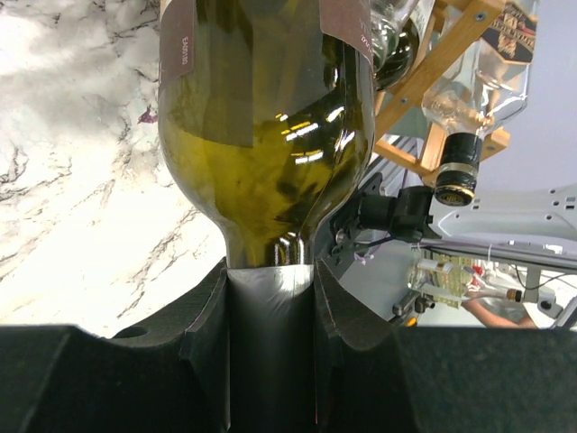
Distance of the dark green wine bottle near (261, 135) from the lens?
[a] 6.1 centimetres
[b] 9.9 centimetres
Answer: [b] 9.9 centimetres
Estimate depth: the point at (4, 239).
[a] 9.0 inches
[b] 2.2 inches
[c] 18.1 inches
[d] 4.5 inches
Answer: [a] 9.0 inches
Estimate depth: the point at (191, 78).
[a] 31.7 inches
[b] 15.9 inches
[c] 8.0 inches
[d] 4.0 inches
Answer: [d] 4.0 inches
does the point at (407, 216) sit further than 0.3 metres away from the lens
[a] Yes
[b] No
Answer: [a] Yes
